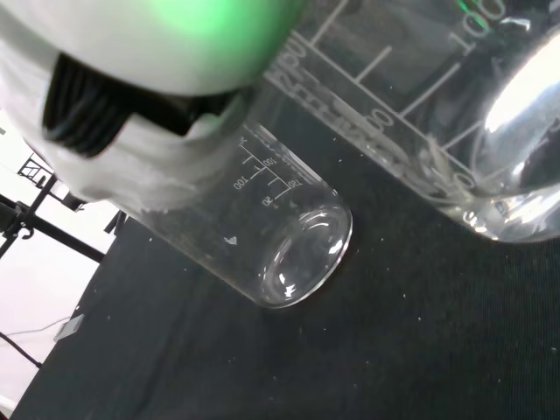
Q1. Can you tell how much farther the camera is from the spot at pixel (x=262, y=328) than from the spot at pixel (x=430, y=397)?
A1. 8.6 centimetres.

Q2. In this picture, how far from the camera is the spot at pixel (x=431, y=215)?
A2. 19.9 centimetres.

Q3. Of the spot at pixel (x=493, y=267) and the spot at pixel (x=249, y=392), which one is farther from the camera?
A3. The spot at pixel (x=249, y=392).

Q4. Estimate the real-world distance between the spot at pixel (x=493, y=267) and the spot at pixel (x=254, y=293).
A4. 10.6 centimetres.

Q5. distance camera the spot at pixel (x=254, y=293)
A5. 23.4 centimetres.

Q6. Find the depth of the spot at pixel (x=375, y=389).
A6. 16.7 centimetres.

